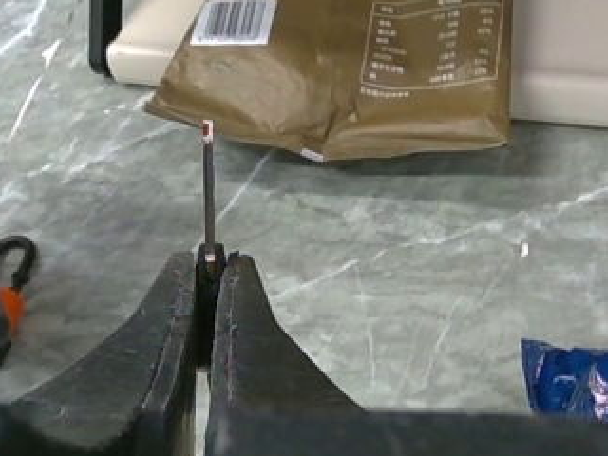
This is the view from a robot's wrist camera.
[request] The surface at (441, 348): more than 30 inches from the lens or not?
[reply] No
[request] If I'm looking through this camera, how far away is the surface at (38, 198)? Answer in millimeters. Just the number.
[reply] 465
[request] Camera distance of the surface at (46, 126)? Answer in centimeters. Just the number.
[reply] 49.9
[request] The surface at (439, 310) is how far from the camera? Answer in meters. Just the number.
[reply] 0.374
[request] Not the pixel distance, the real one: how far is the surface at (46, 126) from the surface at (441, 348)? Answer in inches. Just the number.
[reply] 12.0
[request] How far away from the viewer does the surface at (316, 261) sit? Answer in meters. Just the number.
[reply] 0.402
